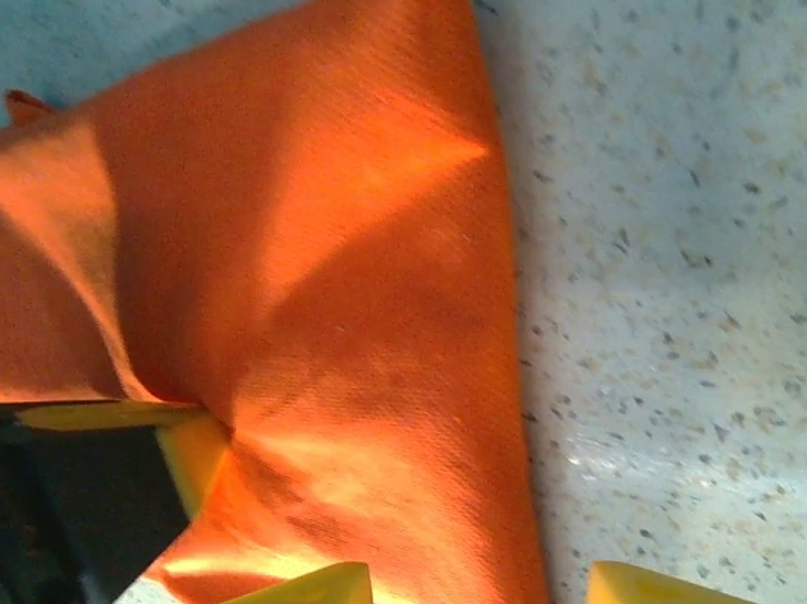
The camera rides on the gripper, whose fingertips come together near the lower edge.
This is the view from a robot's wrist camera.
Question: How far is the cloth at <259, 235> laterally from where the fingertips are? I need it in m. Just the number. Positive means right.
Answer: -0.06

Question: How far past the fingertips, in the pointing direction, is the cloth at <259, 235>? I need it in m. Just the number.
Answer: 0.09

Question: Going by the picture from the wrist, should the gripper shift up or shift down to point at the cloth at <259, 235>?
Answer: up

